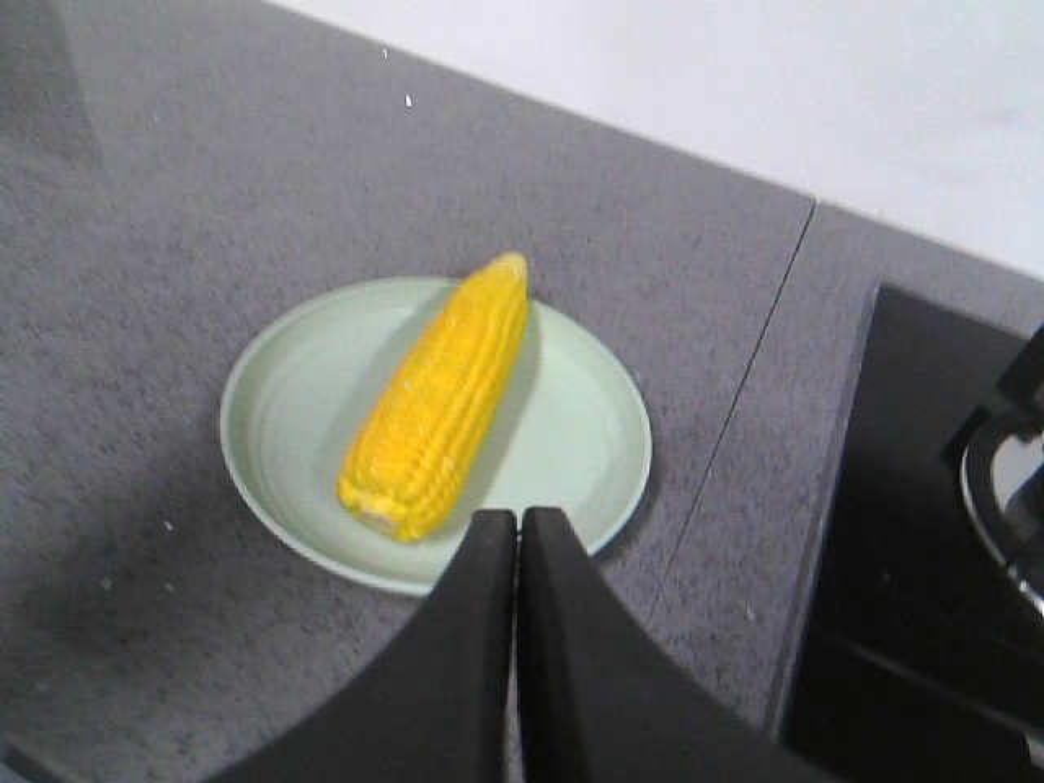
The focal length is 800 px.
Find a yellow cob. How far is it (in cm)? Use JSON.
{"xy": [411, 455], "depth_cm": 32.4}
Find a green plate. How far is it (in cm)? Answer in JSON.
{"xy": [571, 441], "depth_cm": 39.7}
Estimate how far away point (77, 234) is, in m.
0.459
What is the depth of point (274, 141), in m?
0.571
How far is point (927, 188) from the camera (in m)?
0.609
